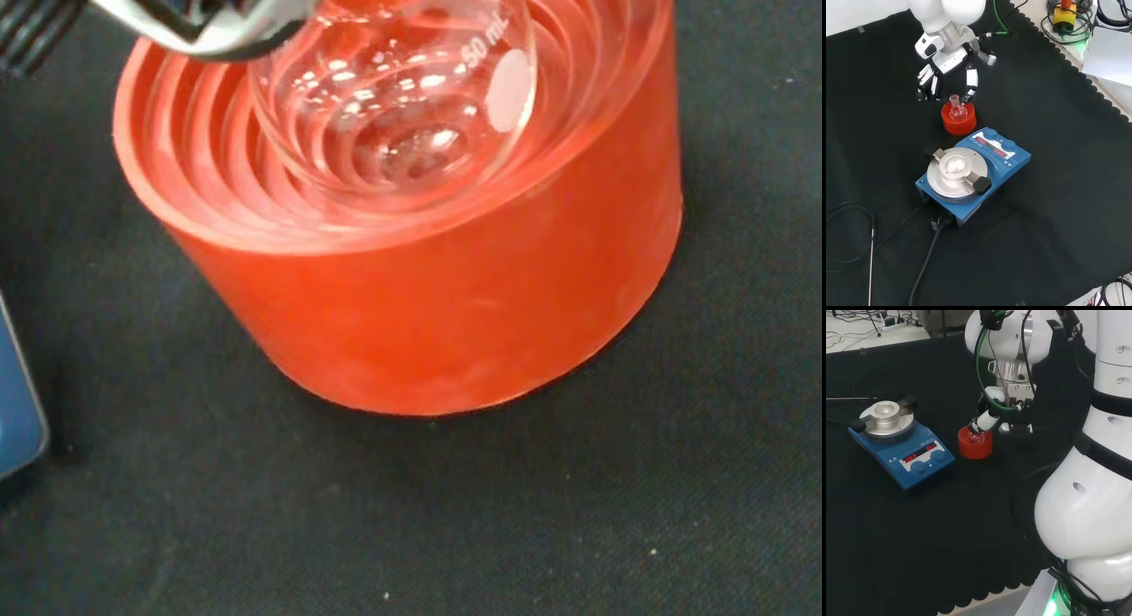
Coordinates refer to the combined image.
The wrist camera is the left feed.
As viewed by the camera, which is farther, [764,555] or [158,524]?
[158,524]

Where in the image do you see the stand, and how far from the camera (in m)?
(481, 291), 0.138 m

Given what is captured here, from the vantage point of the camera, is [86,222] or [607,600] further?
[86,222]

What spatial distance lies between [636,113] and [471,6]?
0.034 m

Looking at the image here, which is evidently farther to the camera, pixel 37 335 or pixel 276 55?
pixel 37 335

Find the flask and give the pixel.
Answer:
[404, 86]

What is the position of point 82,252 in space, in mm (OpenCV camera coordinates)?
(-76, -13, 212)

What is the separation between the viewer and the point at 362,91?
0.152 meters

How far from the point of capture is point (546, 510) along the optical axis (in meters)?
0.154

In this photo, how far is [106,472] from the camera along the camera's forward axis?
0.589 feet

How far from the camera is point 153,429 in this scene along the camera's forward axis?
0.597 ft

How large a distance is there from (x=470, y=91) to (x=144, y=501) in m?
0.097

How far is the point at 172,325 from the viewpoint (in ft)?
0.638

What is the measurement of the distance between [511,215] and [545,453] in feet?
0.164

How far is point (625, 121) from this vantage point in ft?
0.430

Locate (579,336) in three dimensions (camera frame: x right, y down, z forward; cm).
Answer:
(2.9, 0.5, 15.7)

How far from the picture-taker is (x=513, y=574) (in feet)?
0.491

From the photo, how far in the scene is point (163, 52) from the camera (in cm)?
16.8
